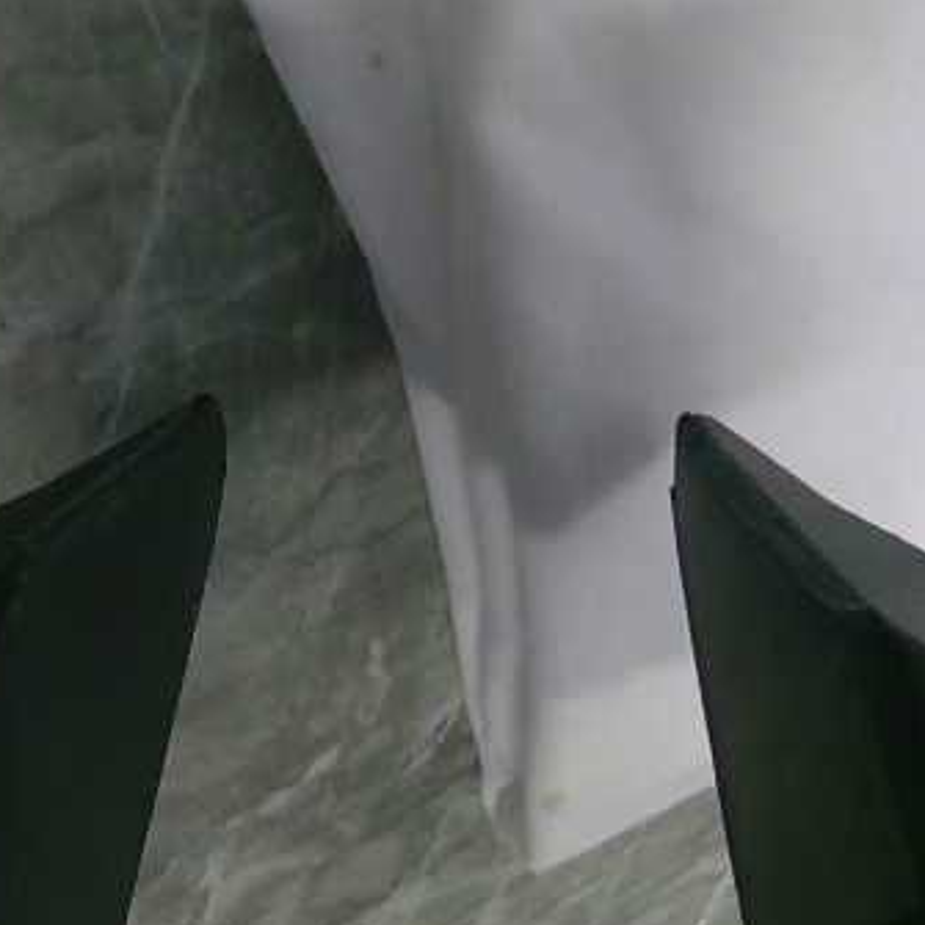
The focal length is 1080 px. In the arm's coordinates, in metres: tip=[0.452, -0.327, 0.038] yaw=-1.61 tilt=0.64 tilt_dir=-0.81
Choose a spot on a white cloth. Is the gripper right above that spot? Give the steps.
White cloth: pixel (832, 45)
Spot straight below the gripper: (415, 403)
Gap right in the image ≈ 0.051 m
Gap up in the image ≈ 0.051 m
Image right, in the arm's axes = (cos(yaw), sin(yaw)) = (cos(-1.61), sin(-1.61)) = (-0.039, -0.999)
Image up, in the arm's axes = (-sin(yaw), cos(yaw)) = (0.999, -0.039)
Move = gap right * image right + gap up * image up = 0.051 * (-0.039, -0.999) + 0.051 * (0.999, -0.039) = (0.049, -0.053) m
Goal = tip + move = (0.452, -0.327) + (0.049, -0.053) = (0.501, -0.380) m
Length of the move = sqrt(0.049^2 + (-0.053)^2) = 0.072 m
Lined up (within 0.02 m)? 0.072 >= 0.02, so no
